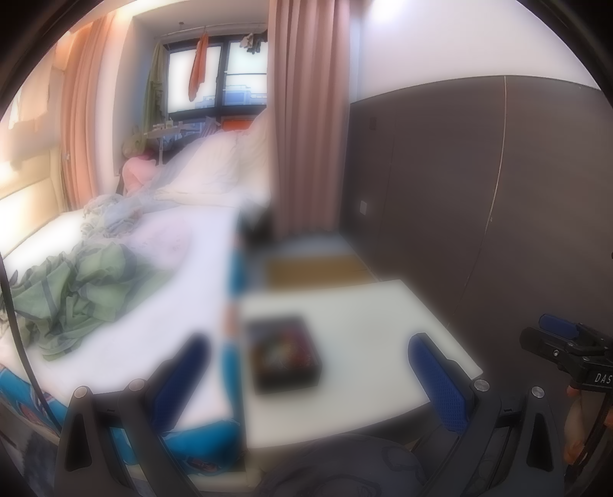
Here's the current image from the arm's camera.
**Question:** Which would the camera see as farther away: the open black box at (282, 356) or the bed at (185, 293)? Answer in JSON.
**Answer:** {"estimate": "bed"}

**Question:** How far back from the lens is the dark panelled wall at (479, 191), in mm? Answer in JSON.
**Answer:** {"estimate_mm": 669}

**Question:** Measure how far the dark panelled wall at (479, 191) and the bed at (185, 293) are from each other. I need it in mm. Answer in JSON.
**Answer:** {"estimate_mm": 1008}

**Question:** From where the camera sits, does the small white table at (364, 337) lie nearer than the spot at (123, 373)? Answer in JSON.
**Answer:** {"estimate": false}

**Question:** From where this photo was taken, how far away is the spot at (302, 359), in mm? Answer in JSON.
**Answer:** {"estimate_mm": 362}

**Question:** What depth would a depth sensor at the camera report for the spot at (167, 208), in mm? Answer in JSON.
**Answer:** {"estimate_mm": 1190}

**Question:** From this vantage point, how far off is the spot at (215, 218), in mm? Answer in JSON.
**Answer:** {"estimate_mm": 1039}

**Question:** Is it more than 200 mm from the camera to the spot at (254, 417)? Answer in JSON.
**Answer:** {"estimate": true}

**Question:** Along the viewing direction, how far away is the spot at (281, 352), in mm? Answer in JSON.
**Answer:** {"estimate_mm": 364}

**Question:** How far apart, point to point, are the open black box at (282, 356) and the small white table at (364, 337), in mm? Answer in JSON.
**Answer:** {"estimate_mm": 184}

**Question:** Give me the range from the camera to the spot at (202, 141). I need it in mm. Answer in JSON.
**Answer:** {"estimate_mm": 1686}

